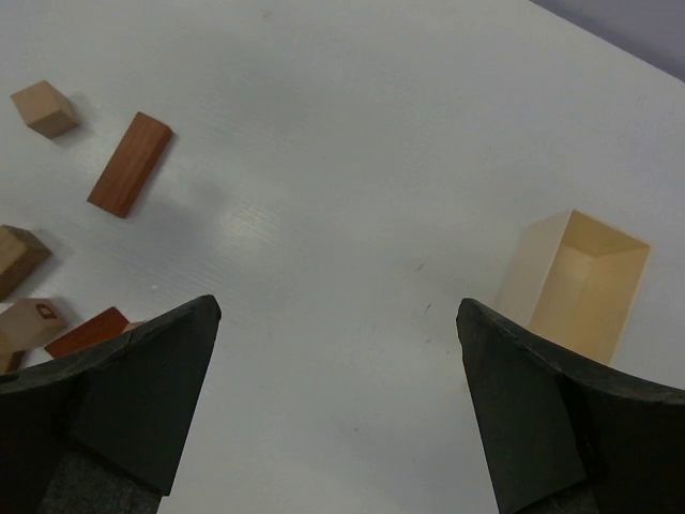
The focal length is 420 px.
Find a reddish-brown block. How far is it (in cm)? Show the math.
Pixel: (120, 184)
Edge pixels: (106, 209), (156, 120)
Span in pixels = √((156 − 106)² + (209 − 120)²) = 102 px
Real span ≈ 8.7 cm
Depth = focal length × real span / span in pixels = 420 × 8.7 / 102 = 35.8 cm
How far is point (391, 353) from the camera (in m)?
0.371
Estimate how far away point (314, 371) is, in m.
0.364
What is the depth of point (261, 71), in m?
0.387
